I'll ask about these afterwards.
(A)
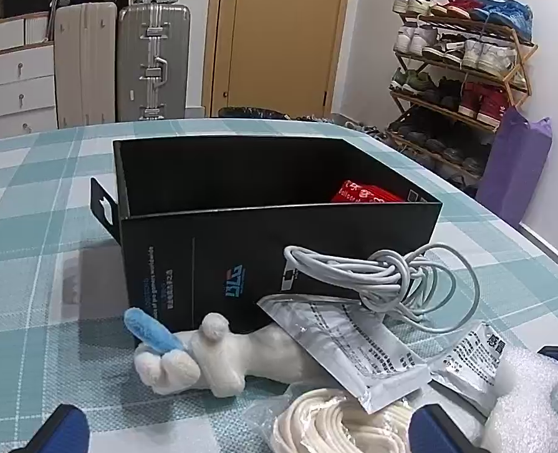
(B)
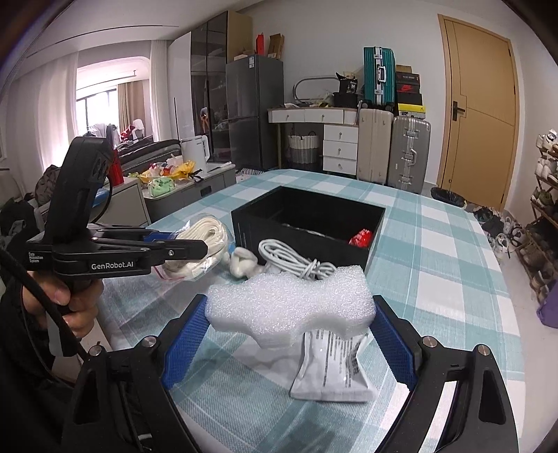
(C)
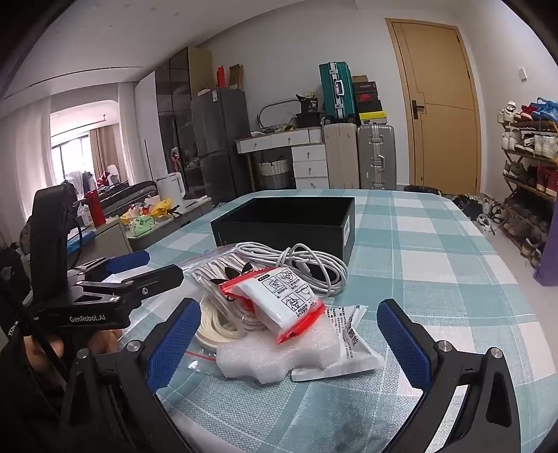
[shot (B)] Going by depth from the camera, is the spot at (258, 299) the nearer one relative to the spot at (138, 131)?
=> yes
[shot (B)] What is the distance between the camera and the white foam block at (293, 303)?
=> 4.2in
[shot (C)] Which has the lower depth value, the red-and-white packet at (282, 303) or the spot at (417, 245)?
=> the red-and-white packet at (282, 303)
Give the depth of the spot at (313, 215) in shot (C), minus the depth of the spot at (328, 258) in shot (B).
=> 4.7in
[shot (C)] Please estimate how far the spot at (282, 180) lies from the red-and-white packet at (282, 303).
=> 86.3in
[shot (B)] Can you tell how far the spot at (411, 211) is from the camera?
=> 17.9in
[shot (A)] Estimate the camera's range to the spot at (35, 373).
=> 5.9in
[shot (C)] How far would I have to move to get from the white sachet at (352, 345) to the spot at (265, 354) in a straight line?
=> 2.7in
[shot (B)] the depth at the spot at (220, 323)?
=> 4.0in
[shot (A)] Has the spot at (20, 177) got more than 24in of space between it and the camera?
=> no
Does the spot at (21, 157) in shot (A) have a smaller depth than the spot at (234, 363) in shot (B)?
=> no
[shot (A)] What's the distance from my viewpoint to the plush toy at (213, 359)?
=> 5.9in
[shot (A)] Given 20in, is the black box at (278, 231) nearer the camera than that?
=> yes
